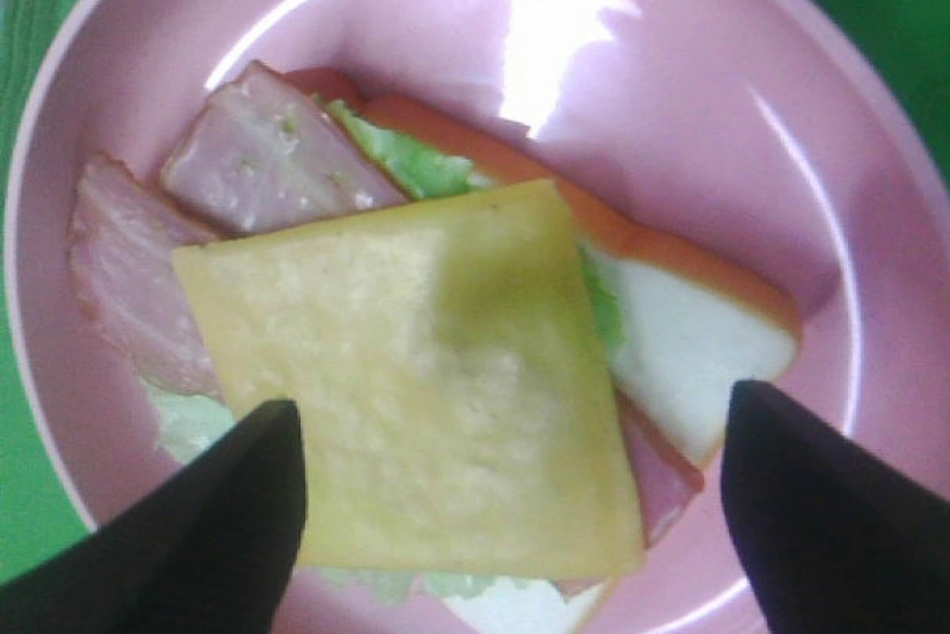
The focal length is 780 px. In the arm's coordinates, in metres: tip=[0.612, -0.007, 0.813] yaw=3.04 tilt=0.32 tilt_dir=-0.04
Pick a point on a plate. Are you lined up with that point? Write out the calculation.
Plate: at (606, 33)
Going straight down, the gripper lands at: (552, 349)
Gap right in the picture ≈ 0.001 m
Gap up in the picture ≈ 0.054 m
Picture right, in the arm's axes = (cos(yaw), sin(yaw)) = (cos(3.04), sin(3.04)) = (-0.995, 0.101)
Picture up, in the arm's axes = (-sin(yaw), cos(yaw)) = (-0.101, -0.995)
Move = gap right × picture right + gap up × picture up = 0.001 × (-0.995, 0.101) + 0.054 × (-0.101, -0.995) = (-0.006, -0.054) m
Goal = tip + move = (0.612, -0.007) + (-0.006, -0.054) = (0.606, -0.061) m
Distance to move = √((-0.006)² + (-0.054)²) = 0.054 m
Lined up (within 0.02 m)? 0.054 ≥ 0.02, so no
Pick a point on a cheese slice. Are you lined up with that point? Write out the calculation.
Cheese slice: at (426, 327)
Going straight down, the gripper lands at: (552, 349)
Gap right in the picture ≈ -0.025 m
Gap up in the picture ≈ 0.000 m
Picture right, in the arm's axes = (cos(yaw), sin(yaw)) = (cos(3.04), sin(3.04)) = (-0.995, 0.101)
Picture up, in the arm's axes = (-sin(yaw), cos(yaw)) = (-0.101, -0.995)
Move = gap right × picture right + gap up × picture up = -0.025 × (-0.995, 0.101) + 0.000 × (-0.101, -0.995) = (0.025, -0.003) m
Goal = tip + move = (0.612, -0.007) + (0.025, -0.003) = (0.637, -0.010) m
Distance to move = √(0.025² + (-0.003)²) = 0.025 m
Lined up (within 0.02 m)? 0.025 ≥ 0.02, so no
